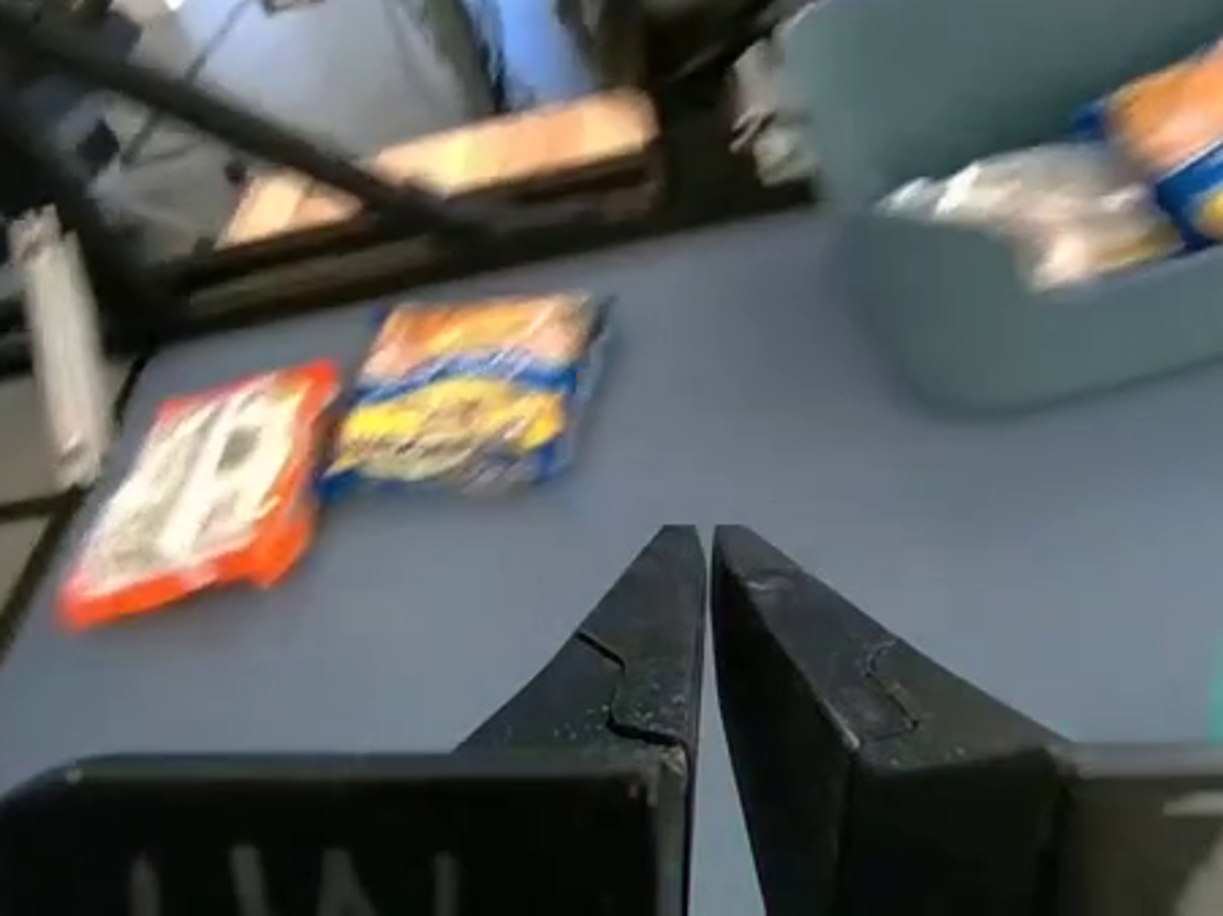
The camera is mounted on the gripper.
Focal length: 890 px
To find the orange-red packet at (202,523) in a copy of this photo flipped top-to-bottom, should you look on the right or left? left
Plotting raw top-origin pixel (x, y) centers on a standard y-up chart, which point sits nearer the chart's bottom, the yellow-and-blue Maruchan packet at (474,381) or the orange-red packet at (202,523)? the yellow-and-blue Maruchan packet
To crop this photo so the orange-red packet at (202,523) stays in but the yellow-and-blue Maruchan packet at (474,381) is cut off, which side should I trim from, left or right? right
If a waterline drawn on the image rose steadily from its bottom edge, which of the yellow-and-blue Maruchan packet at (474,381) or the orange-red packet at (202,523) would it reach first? the orange-red packet
